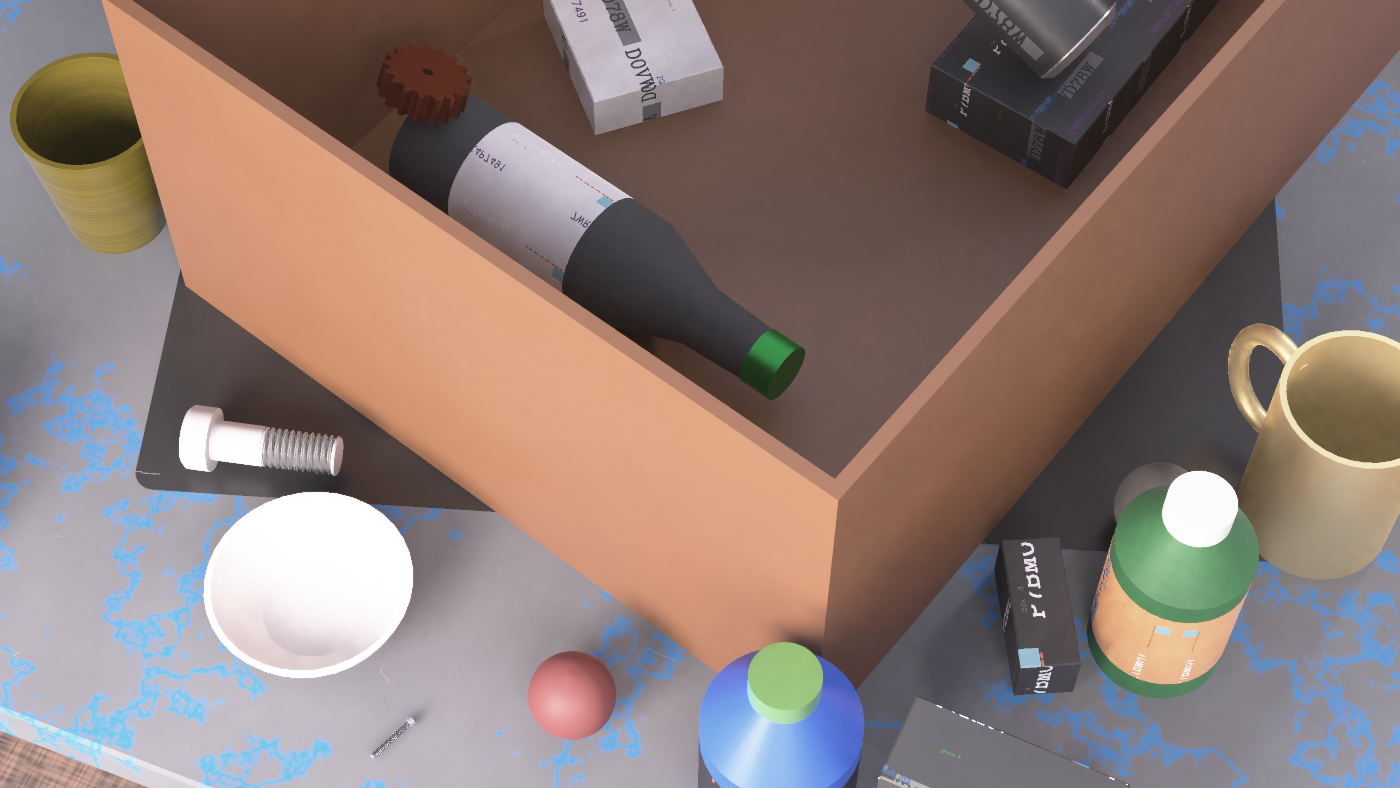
spatial distance the bolt at (253,445) to the ball at (572,695)	20.8cm.
depth reading for the bolt at (253,445)	118.6cm.
the bowl at (308,584) depth value	117.0cm.
